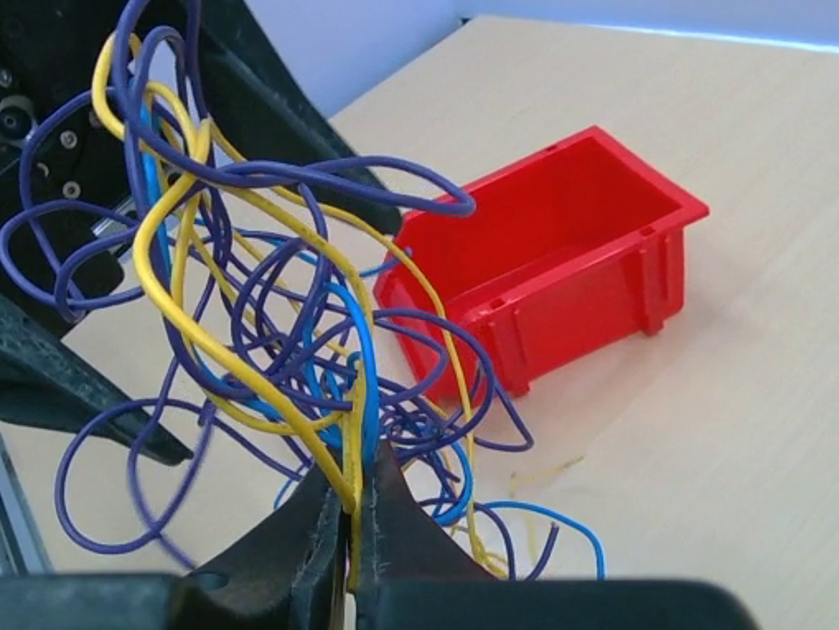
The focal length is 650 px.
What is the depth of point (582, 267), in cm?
34.1
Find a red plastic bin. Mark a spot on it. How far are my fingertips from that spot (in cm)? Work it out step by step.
Where the fingertips would meet: at (359, 458), depth: about 14.9 cm
Red plastic bin: at (579, 213), depth: about 45.3 cm
Ahead = object depth - fingertip depth = 45.3 - 14.9 = 30.4 cm
Right of the fingertips: about 14.3 cm
Down from the fingertips: about -13.1 cm
Straight-line distance = sqrt(ahead^2 + right^2 + down^2) = sqrt(30.4^2 + 14.3^2 + (-13.1)^2) = 36.1 cm
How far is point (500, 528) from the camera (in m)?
0.344
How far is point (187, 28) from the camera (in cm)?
16.8
